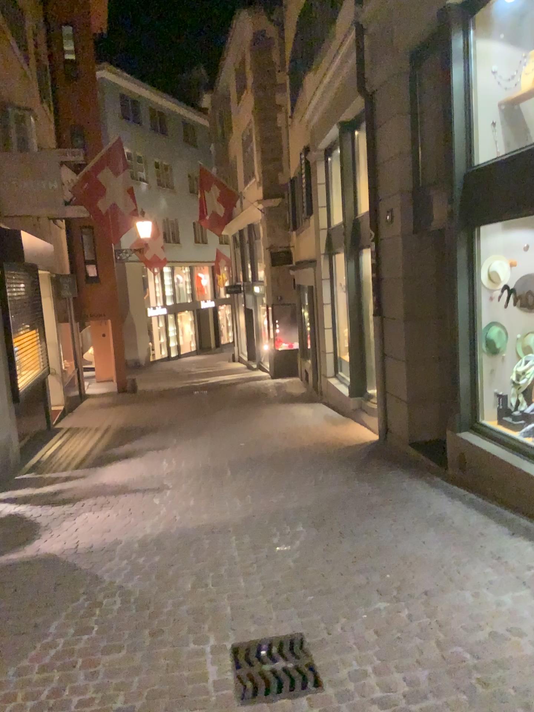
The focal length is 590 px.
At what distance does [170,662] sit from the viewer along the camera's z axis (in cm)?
283

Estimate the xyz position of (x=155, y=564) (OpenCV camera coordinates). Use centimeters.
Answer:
(-75, 147, 401)

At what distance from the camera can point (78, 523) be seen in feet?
16.2

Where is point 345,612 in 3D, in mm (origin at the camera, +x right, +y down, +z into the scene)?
(426, 1422, 3191)

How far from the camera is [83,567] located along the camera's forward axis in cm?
403

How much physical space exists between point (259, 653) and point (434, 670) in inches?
32.4

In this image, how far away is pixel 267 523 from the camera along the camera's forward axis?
470 centimetres

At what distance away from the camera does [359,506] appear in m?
4.86

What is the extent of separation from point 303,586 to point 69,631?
4.36 ft

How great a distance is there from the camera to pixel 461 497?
4879 mm

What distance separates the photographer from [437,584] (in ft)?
11.2

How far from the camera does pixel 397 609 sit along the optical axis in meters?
3.17

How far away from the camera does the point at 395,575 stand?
358 cm

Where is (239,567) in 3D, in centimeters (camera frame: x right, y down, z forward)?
(-17, 144, 389)
